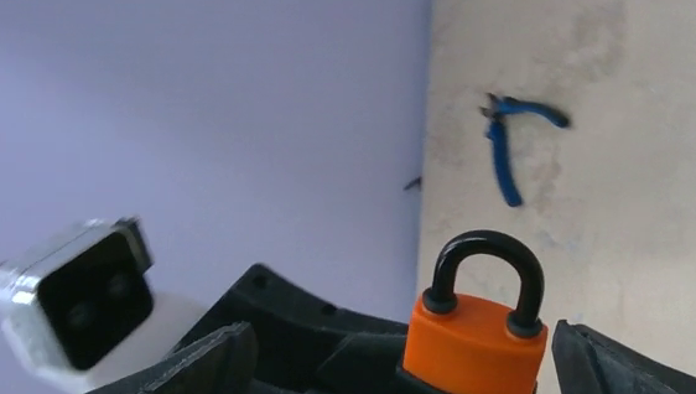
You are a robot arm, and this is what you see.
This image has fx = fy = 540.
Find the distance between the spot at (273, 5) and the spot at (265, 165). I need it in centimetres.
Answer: Roughly 23.8cm.
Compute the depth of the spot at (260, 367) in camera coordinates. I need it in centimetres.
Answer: I'd estimate 20.4cm.
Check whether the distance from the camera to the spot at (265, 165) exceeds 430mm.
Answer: yes
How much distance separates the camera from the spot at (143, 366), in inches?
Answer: Maybe 8.1in.
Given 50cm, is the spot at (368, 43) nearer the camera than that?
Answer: no
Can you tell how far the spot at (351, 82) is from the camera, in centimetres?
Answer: Approximately 84.5cm.
